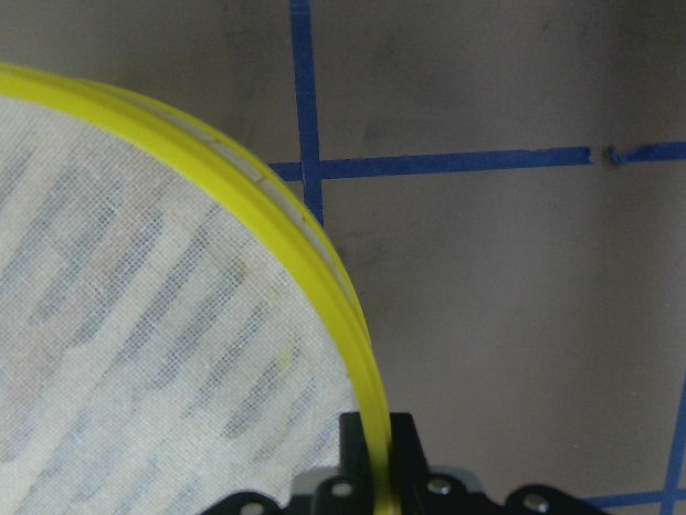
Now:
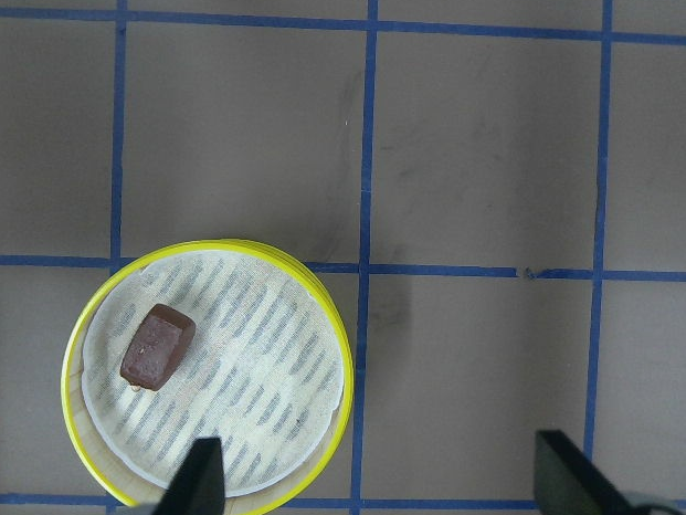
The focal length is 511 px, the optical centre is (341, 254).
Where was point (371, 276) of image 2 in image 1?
[326, 184]
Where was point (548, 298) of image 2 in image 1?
[643, 197]
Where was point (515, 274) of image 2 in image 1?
[587, 158]
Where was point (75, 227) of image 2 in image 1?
out of view
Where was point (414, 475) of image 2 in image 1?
hidden
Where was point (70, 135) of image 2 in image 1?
out of view
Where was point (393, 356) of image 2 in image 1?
[376, 316]
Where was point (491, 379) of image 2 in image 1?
[539, 337]
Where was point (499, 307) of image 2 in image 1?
[557, 220]
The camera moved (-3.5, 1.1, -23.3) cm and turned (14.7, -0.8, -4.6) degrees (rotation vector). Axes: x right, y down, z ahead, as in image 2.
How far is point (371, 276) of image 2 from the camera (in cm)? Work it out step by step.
In image 1: (326, 184)
Lens distortion: small
With the camera's turn undone = (326, 184) rotated by (-14.7, 0.8, 4.6) degrees = (334, 315)
Disparity in y = 315 - 276 = 39 px
Pixels from centre = 315 - 254 = 61 px
Depth = (focal length * move down - pixels from centre * move ahead) / disparity = (511 * 1.1 - 61 * (-23.3)) / 39 = (562.1 - (-1421.3)) / 39 = 1983.4 / 39 = 50.9 cm
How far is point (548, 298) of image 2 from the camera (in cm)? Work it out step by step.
In image 1: (643, 197)
Lens distortion: small
With the camera's turn undone = (643, 197) rotated by (-14.7, 0.8, 4.6) degrees = (654, 354)
Disparity in x = 654 - 548 = 106 px
Pixels from centre = 654 - 341 = 313 px
Depth = (focal length * move right - pixels from centre * move ahead) / disparity = (511 * (-3.5) - 313 * (-23.3)) / 106 = (-1788.5 - (-7292.9)) / 106 = 5504.4 / 106 = 51.9 cm
